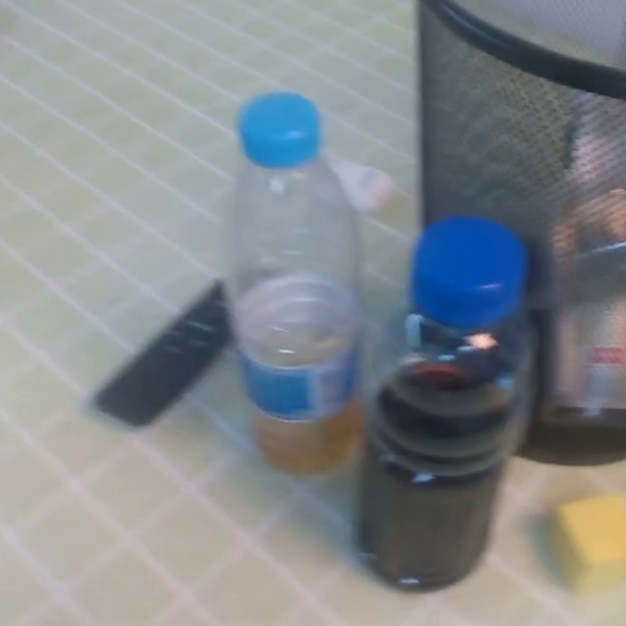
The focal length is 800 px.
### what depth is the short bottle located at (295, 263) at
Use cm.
The short bottle located at (295, 263) lies at roughly 34.1 cm from the camera.

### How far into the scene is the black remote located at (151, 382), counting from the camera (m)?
Seen from the camera, the black remote located at (151, 382) lies at a depth of 0.489 m.

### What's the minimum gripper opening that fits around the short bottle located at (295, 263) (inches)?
The real width of the short bottle located at (295, 263) is roughly 2.3 in.

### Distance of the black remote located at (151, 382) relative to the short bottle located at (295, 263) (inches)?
A string stretched from the short bottle located at (295, 263) to the black remote located at (151, 382) would measure 7.7 in.

